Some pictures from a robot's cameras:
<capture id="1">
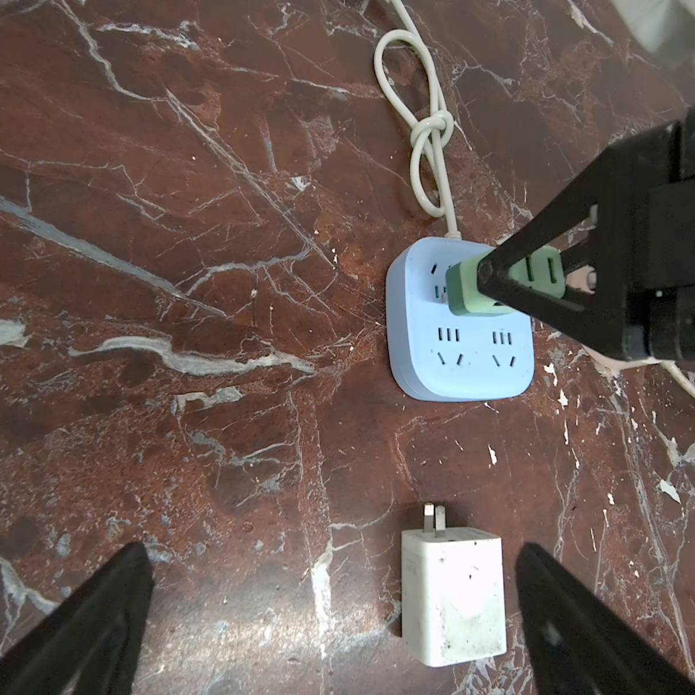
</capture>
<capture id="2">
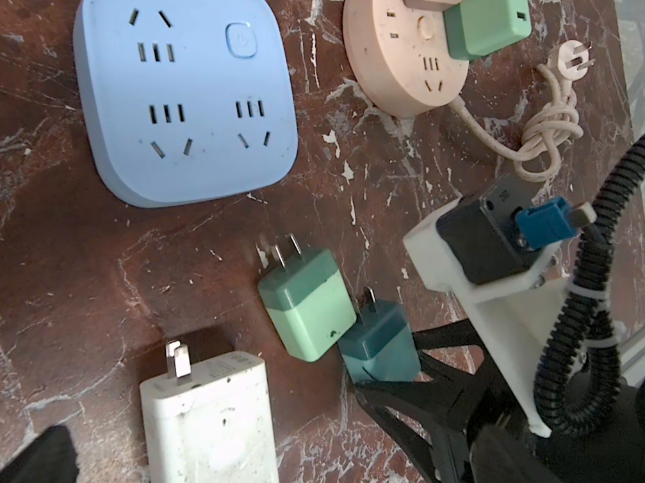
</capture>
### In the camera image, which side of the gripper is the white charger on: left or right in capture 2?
Left

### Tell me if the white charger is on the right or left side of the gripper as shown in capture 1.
Right

